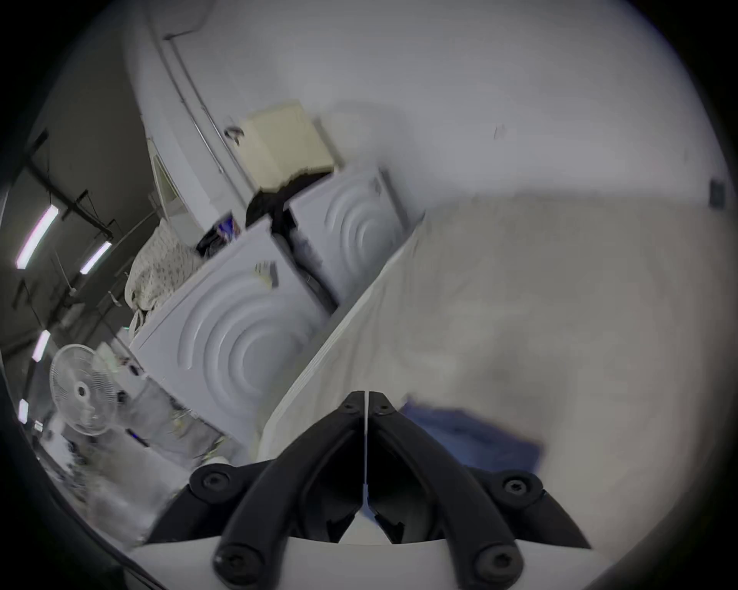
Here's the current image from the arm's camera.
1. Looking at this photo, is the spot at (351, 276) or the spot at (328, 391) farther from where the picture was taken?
The spot at (351, 276)
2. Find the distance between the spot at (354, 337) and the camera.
54.4 cm
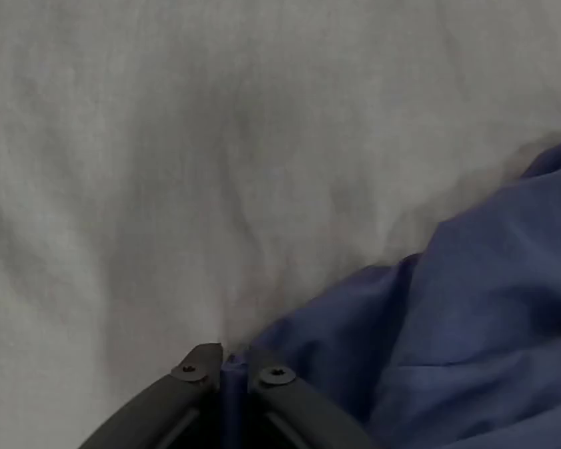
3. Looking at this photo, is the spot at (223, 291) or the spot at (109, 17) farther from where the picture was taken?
The spot at (109, 17)
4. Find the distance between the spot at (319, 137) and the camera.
14.4 cm
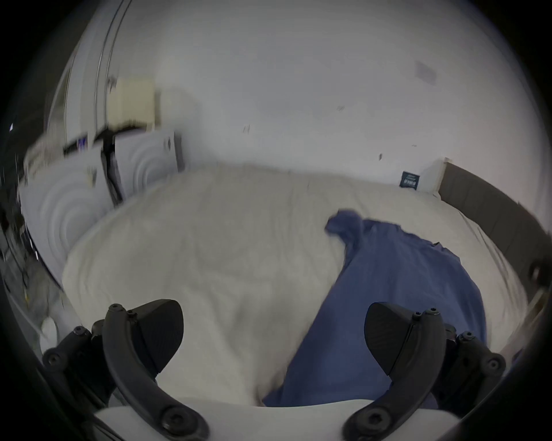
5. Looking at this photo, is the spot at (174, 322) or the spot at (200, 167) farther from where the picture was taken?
The spot at (200, 167)
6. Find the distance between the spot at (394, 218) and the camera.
54.8 cm
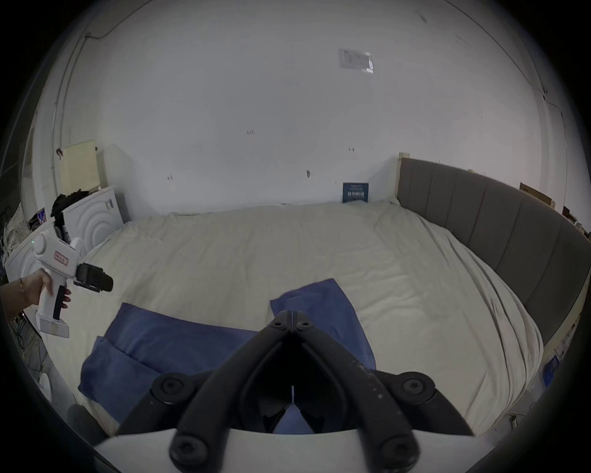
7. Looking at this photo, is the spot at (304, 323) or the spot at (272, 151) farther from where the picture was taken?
The spot at (272, 151)
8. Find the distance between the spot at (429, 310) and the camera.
30.2 cm
